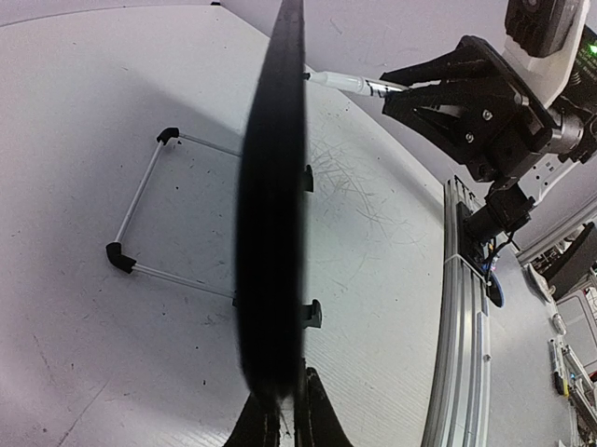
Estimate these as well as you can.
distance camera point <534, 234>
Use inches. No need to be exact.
Depth: 28 in.
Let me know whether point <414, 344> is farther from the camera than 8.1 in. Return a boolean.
True
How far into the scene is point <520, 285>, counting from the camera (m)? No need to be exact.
I'd estimate 0.64 m.
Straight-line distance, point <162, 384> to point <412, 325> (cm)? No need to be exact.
Roughly 28 cm in a straight line.
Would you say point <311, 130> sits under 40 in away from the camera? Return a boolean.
True
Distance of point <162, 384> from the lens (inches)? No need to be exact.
Somewhere near 7 in.
